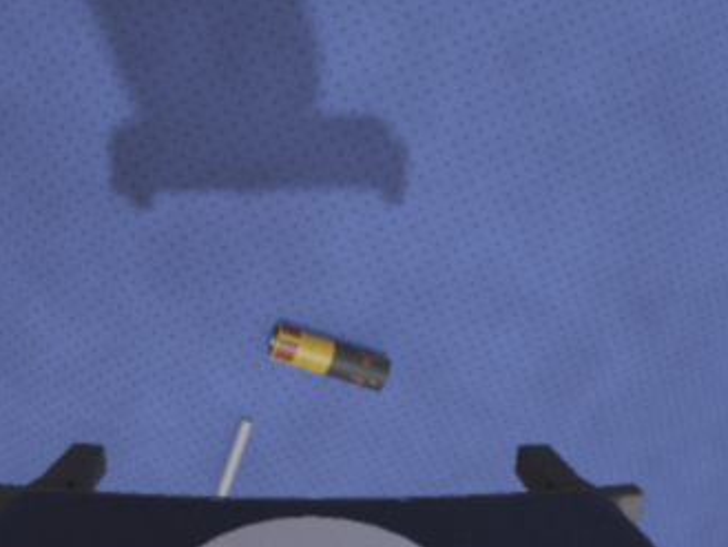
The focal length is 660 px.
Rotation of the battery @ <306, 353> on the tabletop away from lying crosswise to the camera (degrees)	23 degrees
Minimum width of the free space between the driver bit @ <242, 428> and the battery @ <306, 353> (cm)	5.3 cm
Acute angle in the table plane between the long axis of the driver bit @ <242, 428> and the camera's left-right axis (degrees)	69 degrees
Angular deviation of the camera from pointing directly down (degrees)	24 degrees
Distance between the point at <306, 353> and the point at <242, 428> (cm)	7.5 cm
